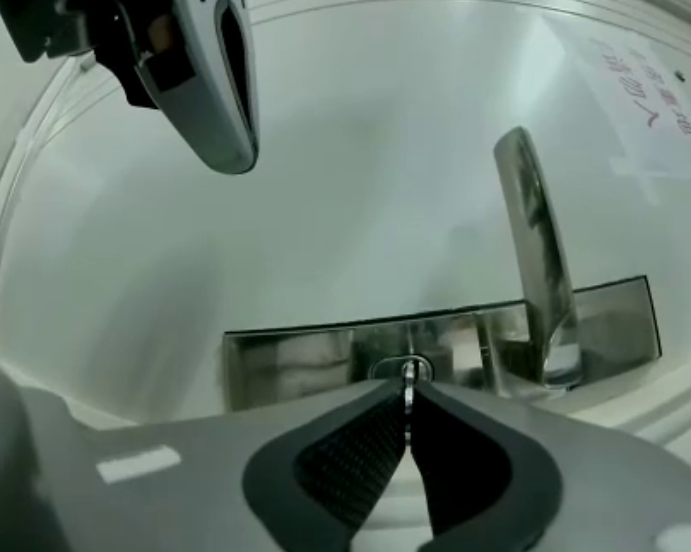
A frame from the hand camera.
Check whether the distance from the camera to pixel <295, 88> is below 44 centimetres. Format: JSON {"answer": true}
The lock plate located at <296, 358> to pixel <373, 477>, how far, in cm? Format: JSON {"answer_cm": 10.2}
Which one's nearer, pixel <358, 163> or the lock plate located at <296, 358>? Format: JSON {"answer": "lock plate located at <296, 358>"}
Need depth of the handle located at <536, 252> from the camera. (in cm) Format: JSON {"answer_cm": 9.4}
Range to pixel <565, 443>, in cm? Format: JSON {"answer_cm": 4.2}
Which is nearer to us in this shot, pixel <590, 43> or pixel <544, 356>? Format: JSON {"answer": "pixel <544, 356>"}
